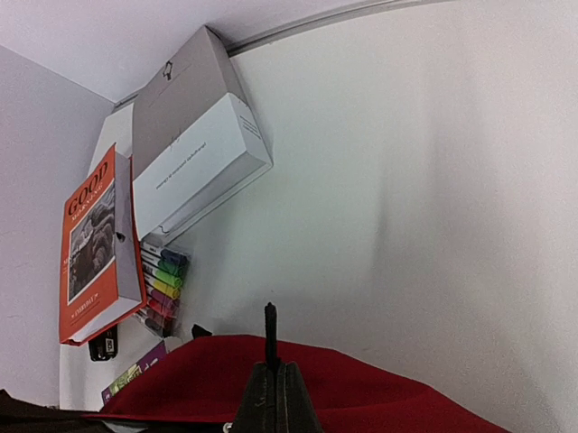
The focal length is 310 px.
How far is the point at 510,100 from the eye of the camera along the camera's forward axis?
0.618 feet

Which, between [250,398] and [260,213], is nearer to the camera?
[250,398]

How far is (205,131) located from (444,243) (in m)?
0.249

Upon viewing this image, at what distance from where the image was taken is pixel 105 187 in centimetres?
40.8

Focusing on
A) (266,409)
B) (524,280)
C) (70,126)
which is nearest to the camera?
(266,409)

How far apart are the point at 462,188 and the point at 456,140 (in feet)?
0.130

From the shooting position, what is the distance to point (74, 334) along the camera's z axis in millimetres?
328

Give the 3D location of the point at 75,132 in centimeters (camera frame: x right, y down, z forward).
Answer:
(-46.3, -19.0, 57.4)

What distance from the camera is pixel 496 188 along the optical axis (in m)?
0.185

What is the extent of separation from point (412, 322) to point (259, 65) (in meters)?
0.328

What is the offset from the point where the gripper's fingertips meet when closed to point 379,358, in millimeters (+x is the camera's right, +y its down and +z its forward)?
(69, 52, 109)

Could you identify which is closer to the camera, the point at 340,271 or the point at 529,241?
the point at 529,241

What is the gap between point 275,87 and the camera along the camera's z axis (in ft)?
1.083

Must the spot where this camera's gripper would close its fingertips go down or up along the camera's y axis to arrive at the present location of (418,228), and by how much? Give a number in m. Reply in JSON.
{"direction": "up", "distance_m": 0.042}

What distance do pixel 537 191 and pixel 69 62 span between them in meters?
0.748

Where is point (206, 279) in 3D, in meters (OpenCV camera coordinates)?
(-0.079, 0.065, 0.314)

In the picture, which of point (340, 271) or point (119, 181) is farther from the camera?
point (119, 181)

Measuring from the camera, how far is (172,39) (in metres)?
0.421

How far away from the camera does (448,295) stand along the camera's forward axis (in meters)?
0.189

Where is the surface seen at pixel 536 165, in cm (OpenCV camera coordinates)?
(18.3, -3.7, 17.0)

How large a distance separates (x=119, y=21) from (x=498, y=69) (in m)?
0.503

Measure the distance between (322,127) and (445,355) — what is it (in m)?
0.219

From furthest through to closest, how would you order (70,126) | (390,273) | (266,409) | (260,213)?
(70,126) > (260,213) > (390,273) > (266,409)

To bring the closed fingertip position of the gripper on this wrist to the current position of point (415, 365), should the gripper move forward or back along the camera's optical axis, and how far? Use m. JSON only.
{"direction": "forward", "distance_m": 0.093}

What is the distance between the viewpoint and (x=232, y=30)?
394 mm

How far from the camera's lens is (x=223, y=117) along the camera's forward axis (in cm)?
30.0

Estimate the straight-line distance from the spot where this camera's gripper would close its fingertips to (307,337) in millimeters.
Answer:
153
